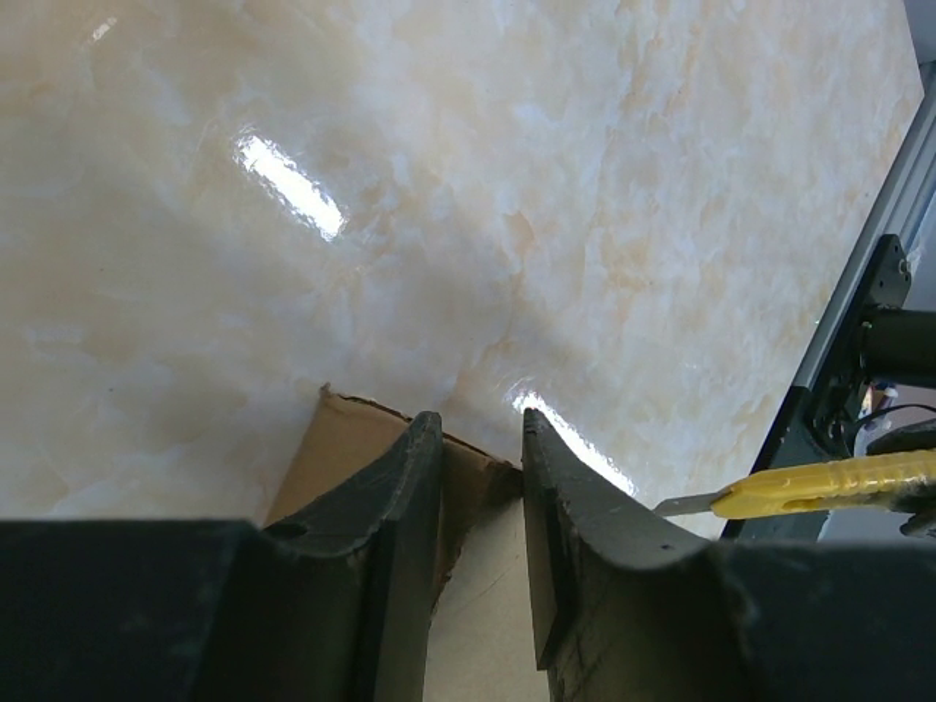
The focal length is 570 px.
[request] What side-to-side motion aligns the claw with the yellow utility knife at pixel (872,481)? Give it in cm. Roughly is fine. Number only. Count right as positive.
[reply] 10
